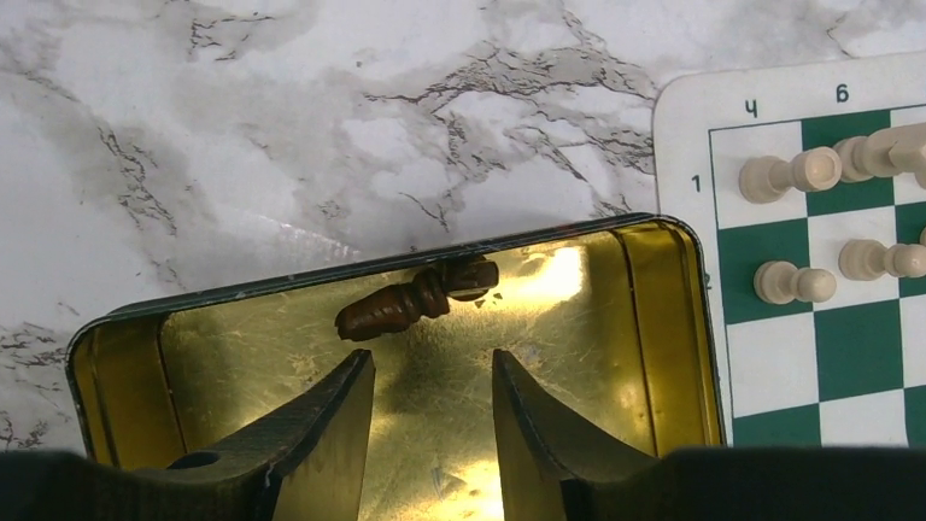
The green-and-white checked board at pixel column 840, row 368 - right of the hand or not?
Yep

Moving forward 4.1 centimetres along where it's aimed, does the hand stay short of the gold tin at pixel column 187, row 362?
Nope

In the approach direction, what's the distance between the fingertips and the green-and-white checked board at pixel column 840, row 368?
About 0.028 metres

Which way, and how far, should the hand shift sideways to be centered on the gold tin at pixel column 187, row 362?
Left by 0.087 metres

